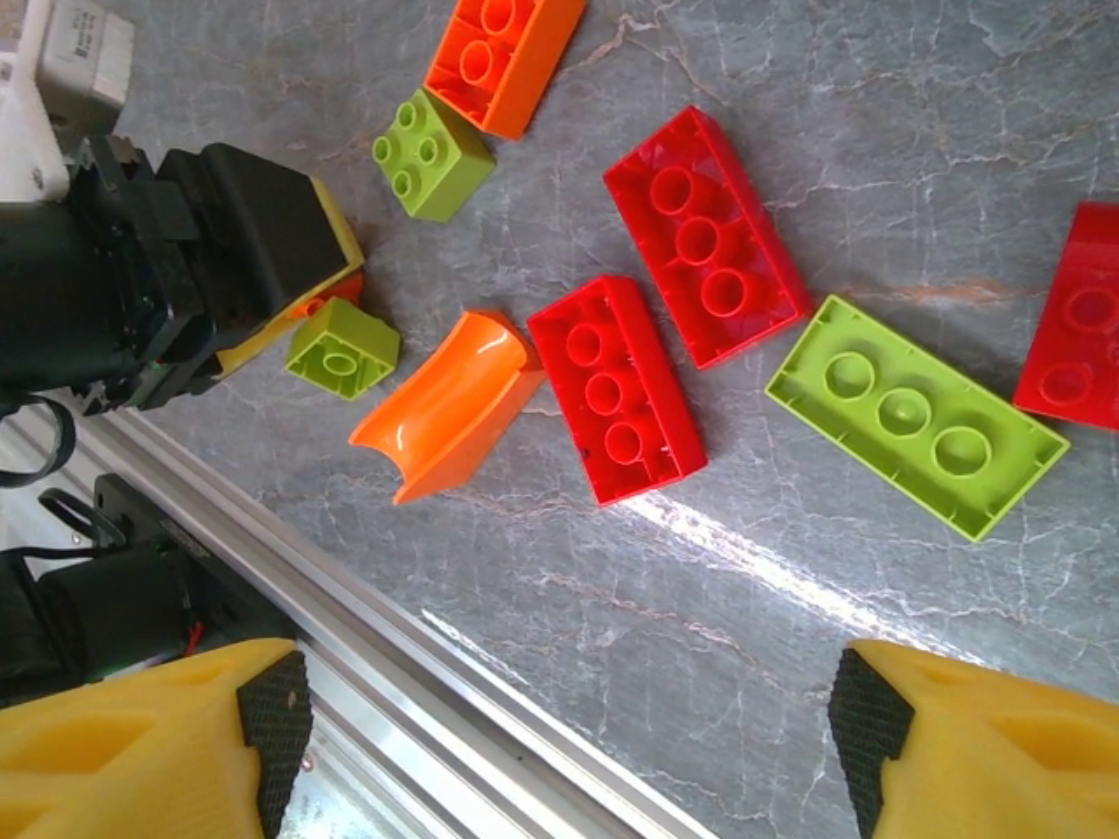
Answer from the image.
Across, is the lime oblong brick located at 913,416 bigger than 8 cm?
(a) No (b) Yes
a
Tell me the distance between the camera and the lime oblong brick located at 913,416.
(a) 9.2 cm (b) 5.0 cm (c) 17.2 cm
c
